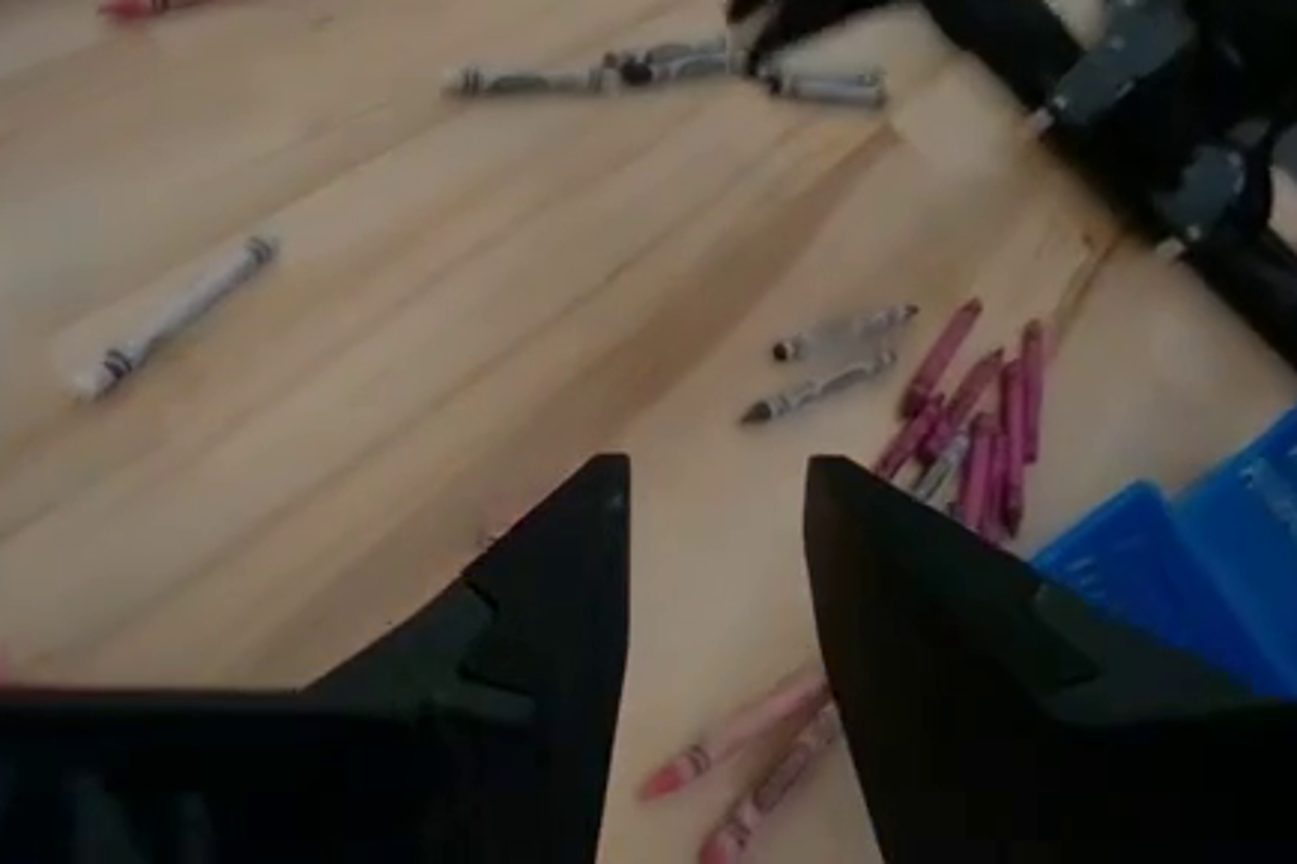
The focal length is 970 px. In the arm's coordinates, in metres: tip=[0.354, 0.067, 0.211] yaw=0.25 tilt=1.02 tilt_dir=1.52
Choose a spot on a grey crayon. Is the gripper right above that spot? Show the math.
Grey crayon: pixel (124, 360)
Where the gripper would land: (346, 794)
Offset right in the image ≈ -0.089 m
Offset up in the image ≈ 0.116 m
Image right, in the arm's axes = (cos(yaw), sin(yaw)) = (cos(0.25), sin(0.25)) = (0.969, 0.247)
Image up, in the arm's axes = (-sin(yaw), cos(yaw)) = (-0.247, 0.969)
Move = offset right × image right + offset up × image up = -0.089 × (0.969, 0.247) + 0.116 × (-0.247, 0.969) = (-0.115, 0.090) m
New position = tip + move = (0.354, 0.067) + (-0.115, 0.090) = (0.239, 0.157) m
Distance to move = √((-0.115)² + 0.090²) = 0.146 m
Lined up (within 0.02 m)? 0.146 ≥ 0.02, so no
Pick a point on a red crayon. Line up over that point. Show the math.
Red crayon: pixel (141, 1)
Where the gripper would land: (346, 794)
Offset right in the image ≈ -0.125 m
Offset up in the image ≈ 0.264 m
Image right, in the arm's axes = (cos(yaw), sin(yaw)) = (cos(0.25), sin(0.25)) = (0.969, 0.247)
Image up, in the arm's axes = (-sin(yaw), cos(yaw)) = (-0.247, 0.969)
Move = offset right × image right + offset up × image up = -0.125 × (0.969, 0.247) + 0.264 × (-0.247, 0.969) = (-0.186, 0.225) m
New position = tip + move = (0.354, 0.067) + (-0.186, 0.225) = (0.168, 0.292) m
Distance to move = √((-0.186)² + 0.225²) = 0.292 m
Lined up to begin with (within 0.02 m)? 0.292 ≥ 0.02, so no
